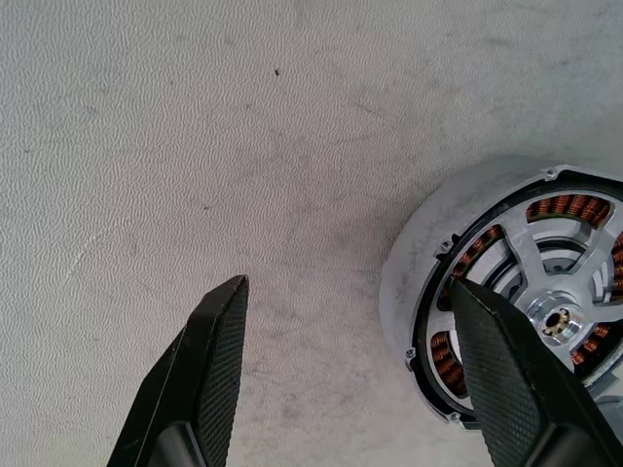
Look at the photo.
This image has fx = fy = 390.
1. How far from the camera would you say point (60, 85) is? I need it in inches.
About 4.0 inches.
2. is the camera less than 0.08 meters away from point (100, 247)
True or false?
False.
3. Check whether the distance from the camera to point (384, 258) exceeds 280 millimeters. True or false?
False.
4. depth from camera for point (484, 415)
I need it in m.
About 0.084 meters.
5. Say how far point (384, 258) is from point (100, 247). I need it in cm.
About 9.4 centimeters.
